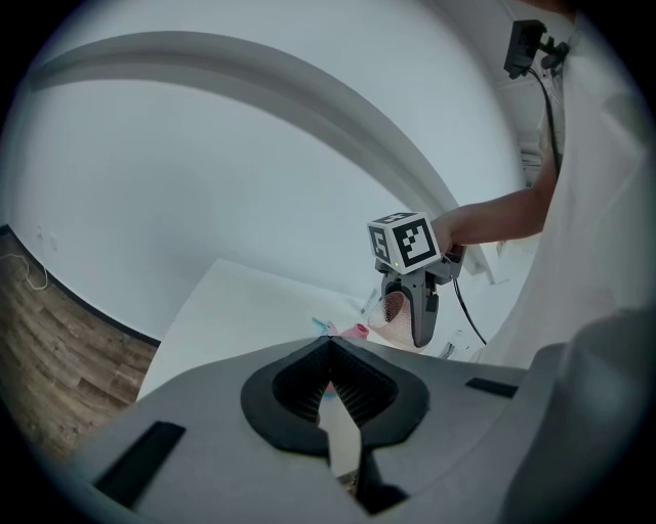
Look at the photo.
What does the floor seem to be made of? Wood or wood-look planks
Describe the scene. A person in a white top stands by a white table, using a hand-held gripper that carries a cube of black and white markers. The gripper is by a pinkish textured cup, with a few small colourful items nearby. Behind are plain pale walls, with brown plank flooring at the left.
is the point seen at (357,331) behind the surface at (339,249) depth-wise
Return JSON. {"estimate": false}
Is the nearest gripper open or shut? The nearest gripper's jaws are open, with a gap between them.
